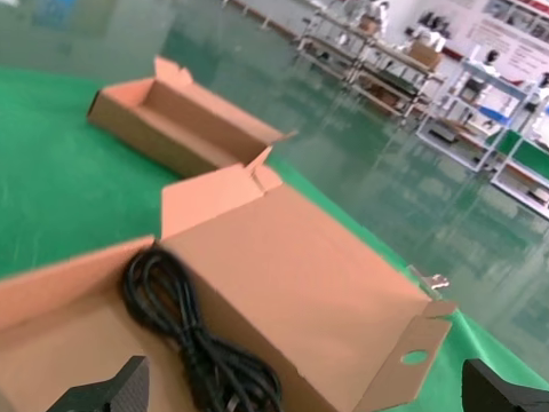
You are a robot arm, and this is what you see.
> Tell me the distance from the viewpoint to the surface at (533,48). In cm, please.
Its depth is about 519.0 cm.
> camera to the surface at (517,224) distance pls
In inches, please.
Its depth is about 154.2 in.
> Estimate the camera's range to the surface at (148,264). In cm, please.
Estimated at 41.2 cm.
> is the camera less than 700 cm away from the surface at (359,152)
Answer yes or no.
yes
